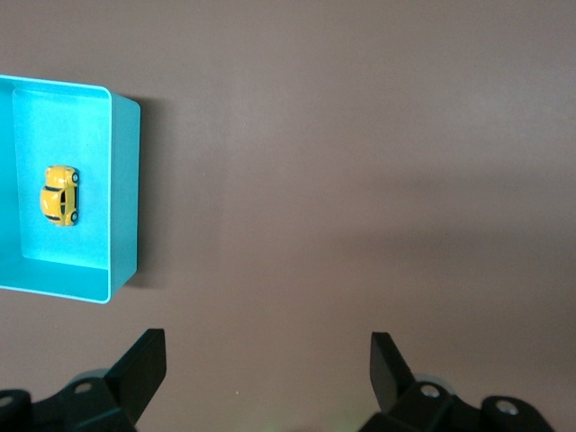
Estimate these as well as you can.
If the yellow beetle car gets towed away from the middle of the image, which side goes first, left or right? left
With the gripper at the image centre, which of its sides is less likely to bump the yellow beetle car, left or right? right
